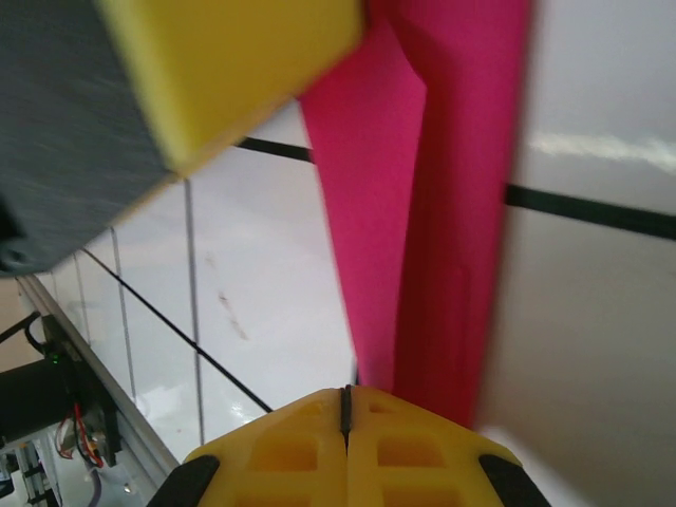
Q: Which one is deeper in the image, the pink strip seen at (423, 211) or the surface at (180, 406)?
A: the surface at (180, 406)
Q: Taking 0.15 m as the threshold, is the surface at (110, 150) beyond it from the camera? Answer yes or no.
A: no
Q: Determine whether the surface at (636, 431) is located at a distance greater than 0.03 m from the camera. Answer yes or no.
A: yes
Q: What is the distance between the camera and the surface at (342, 350)?
A: roughly 0.124 m
